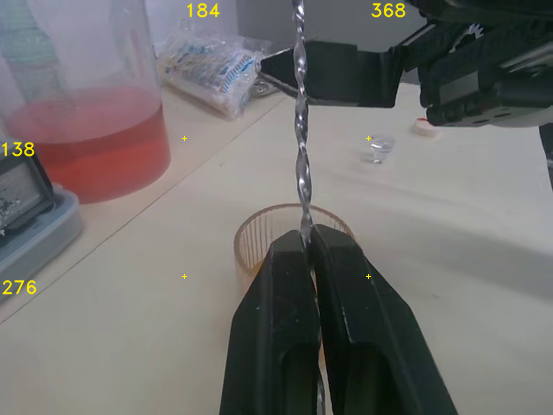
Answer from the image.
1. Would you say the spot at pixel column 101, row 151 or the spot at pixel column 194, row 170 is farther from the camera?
The spot at pixel column 194, row 170
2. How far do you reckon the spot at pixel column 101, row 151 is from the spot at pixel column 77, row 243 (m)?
0.091 metres
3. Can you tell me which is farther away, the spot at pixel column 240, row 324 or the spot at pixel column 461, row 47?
The spot at pixel column 461, row 47
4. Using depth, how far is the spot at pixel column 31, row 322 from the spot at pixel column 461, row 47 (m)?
0.329 metres
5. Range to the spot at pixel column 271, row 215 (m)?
0.210 metres
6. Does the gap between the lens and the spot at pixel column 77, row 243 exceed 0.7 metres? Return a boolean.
False
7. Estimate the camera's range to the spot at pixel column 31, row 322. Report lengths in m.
0.260 metres
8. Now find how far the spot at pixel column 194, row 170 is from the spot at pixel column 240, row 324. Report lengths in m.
0.378 metres
